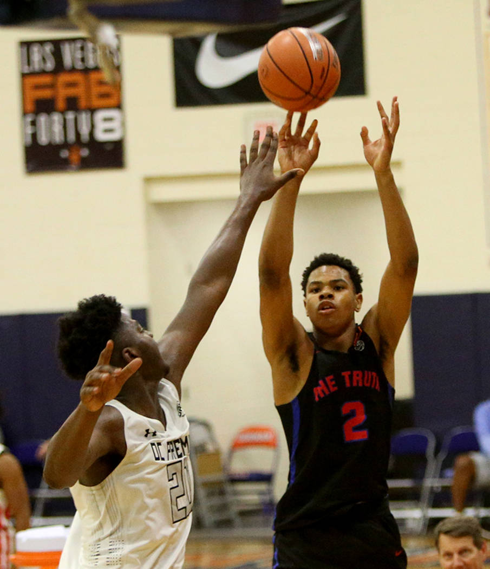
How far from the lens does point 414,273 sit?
823 centimetres

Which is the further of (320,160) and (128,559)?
(320,160)

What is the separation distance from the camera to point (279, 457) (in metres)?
20.9

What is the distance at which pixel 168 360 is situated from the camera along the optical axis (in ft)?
22.9

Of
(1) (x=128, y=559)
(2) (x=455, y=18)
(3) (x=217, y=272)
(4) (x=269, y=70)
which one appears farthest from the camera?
(2) (x=455, y=18)

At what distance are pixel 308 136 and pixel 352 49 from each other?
12.4 metres

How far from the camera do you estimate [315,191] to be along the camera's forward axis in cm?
2139

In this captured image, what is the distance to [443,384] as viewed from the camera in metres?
20.4

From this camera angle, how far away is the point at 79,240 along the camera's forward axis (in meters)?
21.9

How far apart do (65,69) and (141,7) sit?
606 inches

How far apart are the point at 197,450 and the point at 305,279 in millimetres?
12125

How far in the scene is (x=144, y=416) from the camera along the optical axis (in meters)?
6.18

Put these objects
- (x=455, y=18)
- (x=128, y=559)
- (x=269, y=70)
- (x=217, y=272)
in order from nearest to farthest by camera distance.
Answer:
1. (x=128, y=559)
2. (x=217, y=272)
3. (x=269, y=70)
4. (x=455, y=18)

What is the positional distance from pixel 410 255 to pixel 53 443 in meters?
3.16

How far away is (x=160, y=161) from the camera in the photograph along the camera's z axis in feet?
70.9

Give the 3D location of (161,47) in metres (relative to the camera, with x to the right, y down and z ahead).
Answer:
(-0.99, -2.82, 21.61)

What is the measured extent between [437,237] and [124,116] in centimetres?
412

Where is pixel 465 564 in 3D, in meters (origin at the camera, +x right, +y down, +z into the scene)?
(1.14, 1.44, 9.36)

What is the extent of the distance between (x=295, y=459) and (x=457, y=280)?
1267 centimetres

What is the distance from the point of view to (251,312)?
23062 millimetres

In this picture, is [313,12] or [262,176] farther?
[313,12]

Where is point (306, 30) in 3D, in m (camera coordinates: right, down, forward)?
(0.32, -1.33, 9.45)
